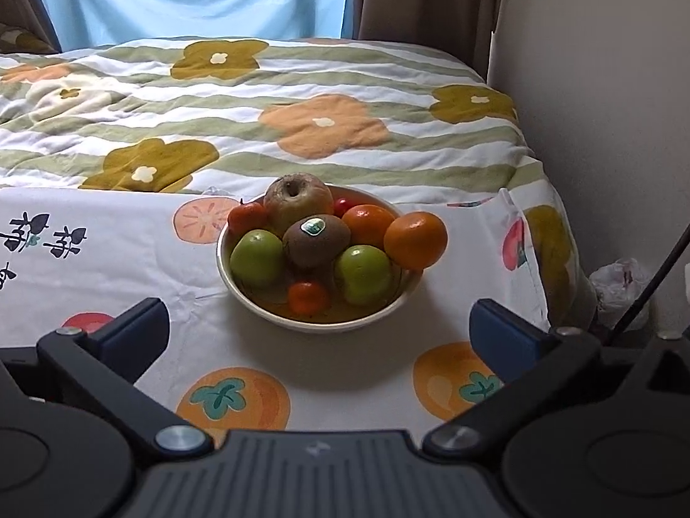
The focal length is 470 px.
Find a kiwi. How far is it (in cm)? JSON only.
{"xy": [315, 239], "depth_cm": 41.3}
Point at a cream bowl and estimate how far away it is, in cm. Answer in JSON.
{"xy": [247, 301], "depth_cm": 39.2}
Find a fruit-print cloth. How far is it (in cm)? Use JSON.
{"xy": [108, 258], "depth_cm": 47.2}
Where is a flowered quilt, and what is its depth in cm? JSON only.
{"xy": [216, 119], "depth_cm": 106.4}
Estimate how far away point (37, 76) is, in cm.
120.1
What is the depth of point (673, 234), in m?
0.693
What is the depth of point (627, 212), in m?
0.848
